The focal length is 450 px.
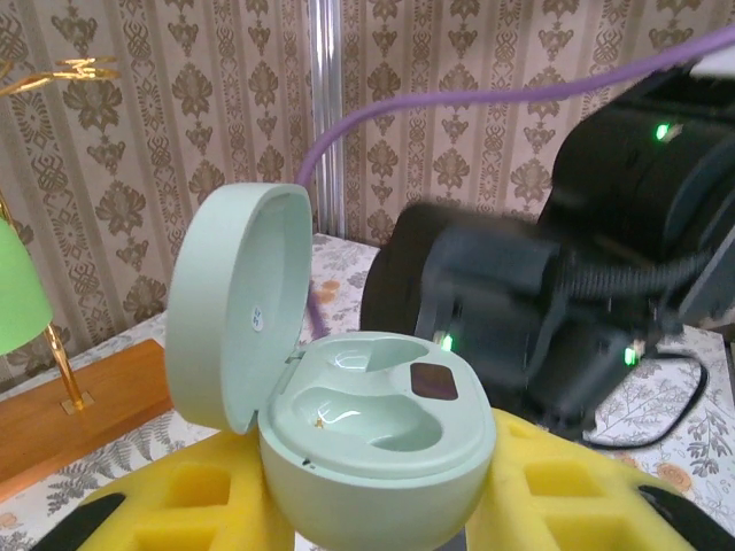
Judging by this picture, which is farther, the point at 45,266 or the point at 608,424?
the point at 45,266

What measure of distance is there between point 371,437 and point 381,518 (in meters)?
0.01

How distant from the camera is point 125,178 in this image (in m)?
0.58

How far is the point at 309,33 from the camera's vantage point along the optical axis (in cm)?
80.0

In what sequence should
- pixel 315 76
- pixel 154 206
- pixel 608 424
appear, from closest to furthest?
pixel 608 424 < pixel 154 206 < pixel 315 76

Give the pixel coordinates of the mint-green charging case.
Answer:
(379, 442)

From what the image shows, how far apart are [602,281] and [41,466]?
1.561 feet

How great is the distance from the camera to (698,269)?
0.15m

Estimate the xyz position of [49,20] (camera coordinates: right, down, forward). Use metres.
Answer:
(-0.342, -0.272, 0.472)

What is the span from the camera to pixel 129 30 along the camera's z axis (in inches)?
21.30

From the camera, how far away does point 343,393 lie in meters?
0.08

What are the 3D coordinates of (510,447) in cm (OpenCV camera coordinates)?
(2.2, 2.7, 7.1)

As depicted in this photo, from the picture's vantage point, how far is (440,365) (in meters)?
0.09

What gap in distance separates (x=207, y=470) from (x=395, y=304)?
0.11 meters

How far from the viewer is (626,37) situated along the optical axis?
0.59 meters

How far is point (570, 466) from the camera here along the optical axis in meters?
0.07

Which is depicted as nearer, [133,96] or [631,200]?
[631,200]

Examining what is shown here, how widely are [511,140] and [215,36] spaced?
0.48m
